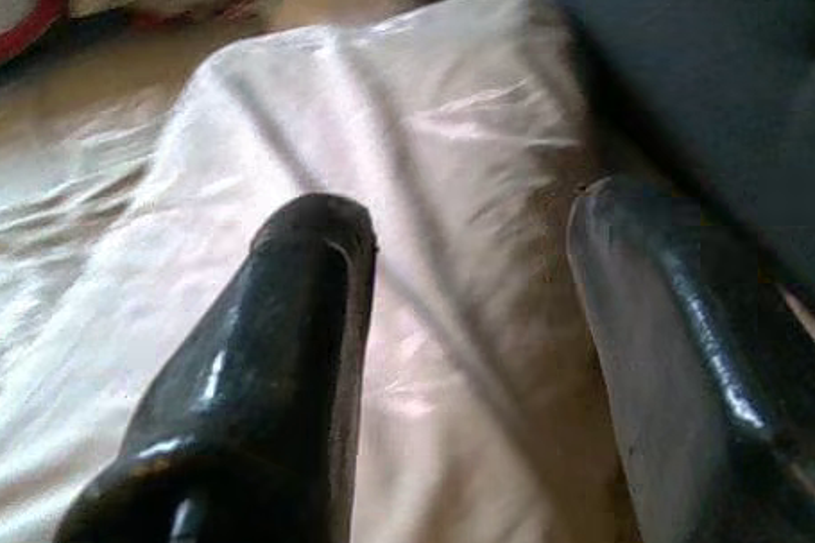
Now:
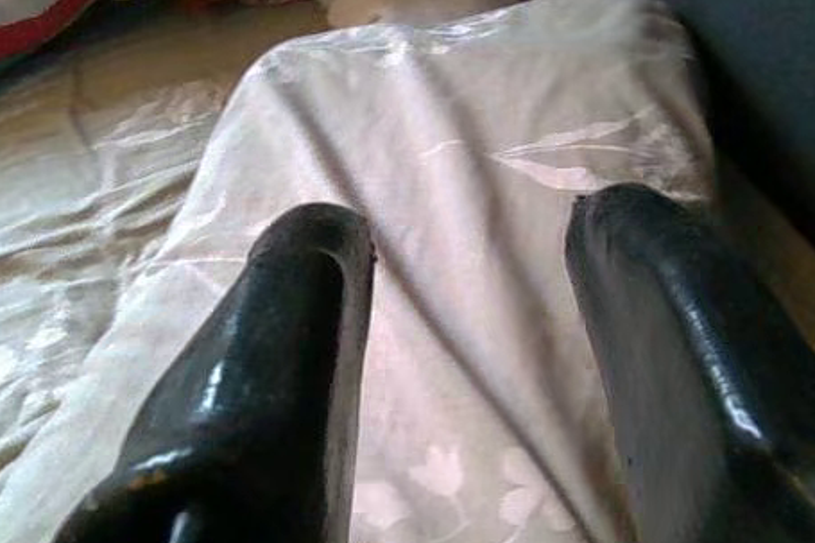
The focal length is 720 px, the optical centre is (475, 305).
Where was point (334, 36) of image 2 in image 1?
[273, 37]
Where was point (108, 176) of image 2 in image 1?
[74, 169]
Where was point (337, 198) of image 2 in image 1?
[275, 158]
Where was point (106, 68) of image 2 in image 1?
[69, 80]
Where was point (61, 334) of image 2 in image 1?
[35, 301]
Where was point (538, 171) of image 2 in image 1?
[440, 129]
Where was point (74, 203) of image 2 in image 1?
[43, 193]
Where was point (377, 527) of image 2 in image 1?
hidden
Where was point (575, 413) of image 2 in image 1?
[456, 288]
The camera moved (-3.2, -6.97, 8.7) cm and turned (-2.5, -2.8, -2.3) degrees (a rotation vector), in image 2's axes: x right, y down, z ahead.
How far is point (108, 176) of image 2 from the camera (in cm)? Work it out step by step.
Match in image 1: (74, 169)
Lens distortion: small
With the camera's turn undone = (74, 169) rotated by (2.5, 2.8, 2.3) degrees = (122, 125)
Shift in y = 125 - 176 = -51 px
Pixels from centre = 125 - 305 = -180 px
Depth = (focal length * move down - pixels from centre * move ahead) / shift = (720 * (-6.97) - (-180) * 8.7) / (-51) = (-5018.4 - (-1566)) / (-51) = -3452.4 / (-51) = 67.7 cm
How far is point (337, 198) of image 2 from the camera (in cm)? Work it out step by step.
Match in image 1: (275, 158)
Lens distortion: small
With the camera's turn undone = (275, 158) rotated by (2.5, 2.8, 2.3) degrees = (317, 120)
Shift in y = 120 - 198 = -78 px
Pixels from centre = 120 - 305 = -185 px
Depth = (focal length * move down - pixels from centre * move ahead) / shift = (720 * (-6.97) - (-185) * 8.7) / (-78) = (-5018.4 - (-1609.5)) / (-78) = -3408.9 / (-78) = 43.7 cm
